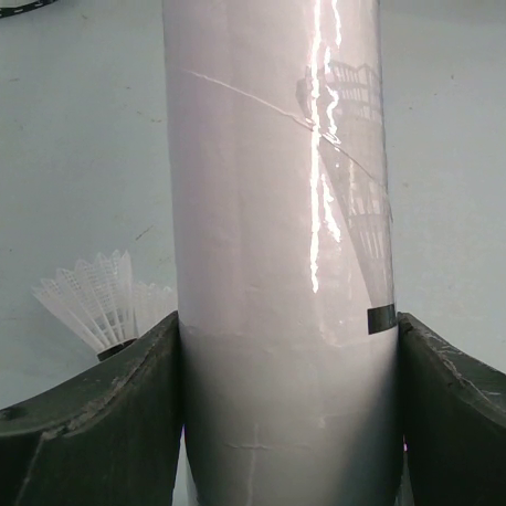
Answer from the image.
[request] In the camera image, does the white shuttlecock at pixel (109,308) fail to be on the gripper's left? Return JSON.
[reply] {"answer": "no"}
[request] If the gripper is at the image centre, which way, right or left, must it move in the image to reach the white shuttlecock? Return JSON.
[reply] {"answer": "left"}
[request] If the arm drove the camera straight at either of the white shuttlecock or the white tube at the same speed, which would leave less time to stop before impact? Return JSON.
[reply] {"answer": "the white tube"}
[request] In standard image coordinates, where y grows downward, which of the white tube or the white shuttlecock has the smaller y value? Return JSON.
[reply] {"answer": "the white tube"}
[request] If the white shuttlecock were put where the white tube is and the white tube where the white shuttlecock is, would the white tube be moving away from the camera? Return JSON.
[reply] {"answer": "yes"}
